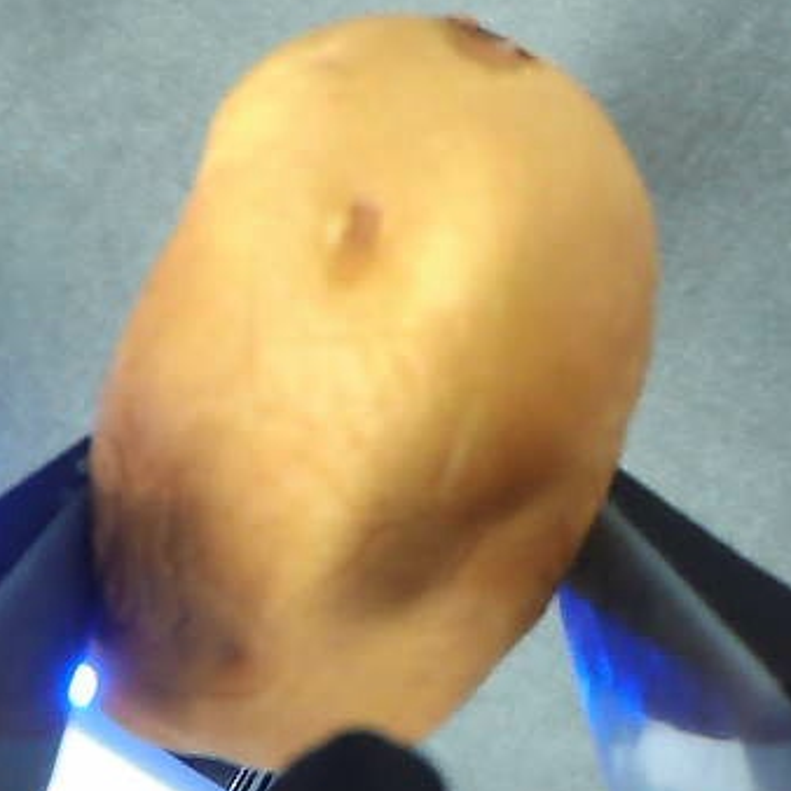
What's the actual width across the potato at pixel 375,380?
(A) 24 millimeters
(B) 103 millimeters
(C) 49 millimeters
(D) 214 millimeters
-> C
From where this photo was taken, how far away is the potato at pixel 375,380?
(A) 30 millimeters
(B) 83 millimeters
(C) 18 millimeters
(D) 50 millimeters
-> B
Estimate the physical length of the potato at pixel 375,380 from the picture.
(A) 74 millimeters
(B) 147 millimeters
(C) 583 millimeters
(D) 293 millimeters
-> A
